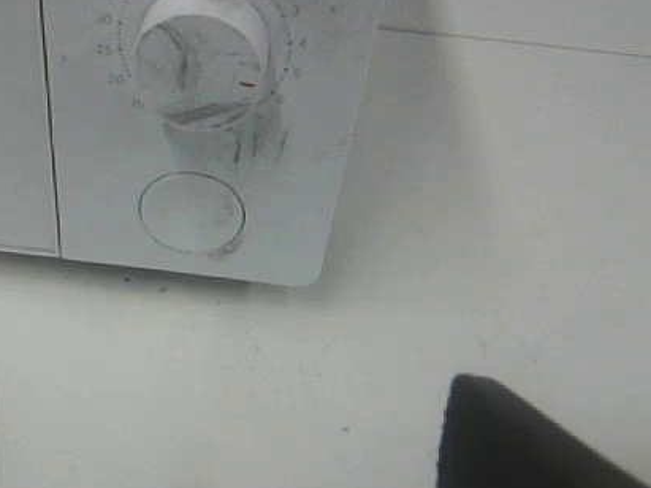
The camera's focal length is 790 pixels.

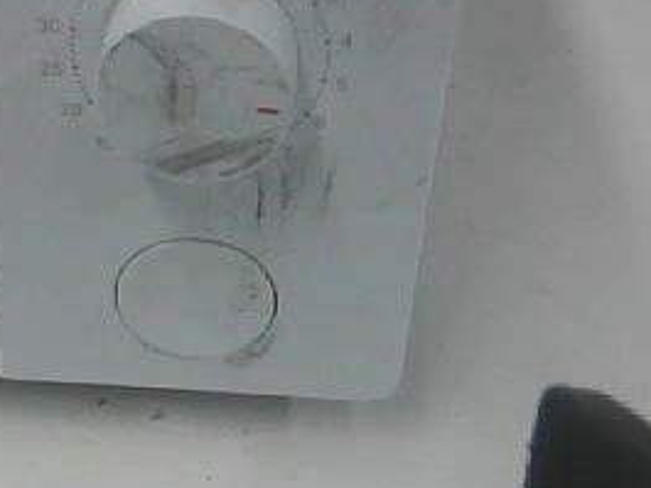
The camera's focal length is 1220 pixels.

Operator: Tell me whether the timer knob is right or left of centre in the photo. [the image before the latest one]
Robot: left
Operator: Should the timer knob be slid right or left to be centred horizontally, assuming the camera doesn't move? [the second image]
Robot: right
